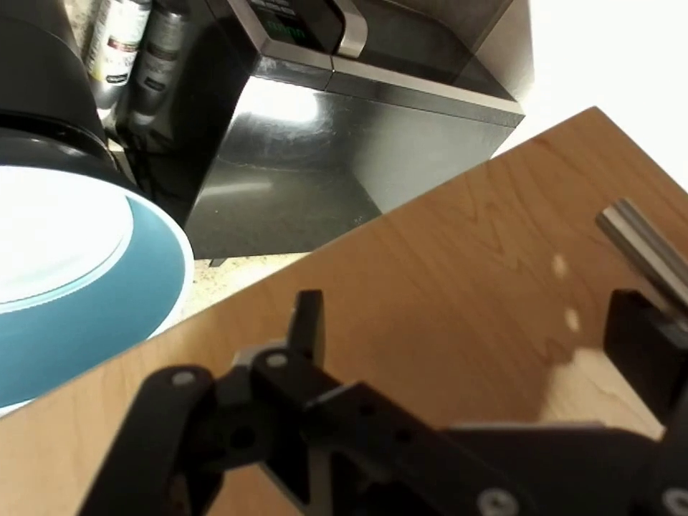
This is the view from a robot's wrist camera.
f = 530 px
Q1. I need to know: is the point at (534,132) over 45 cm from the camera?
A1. yes

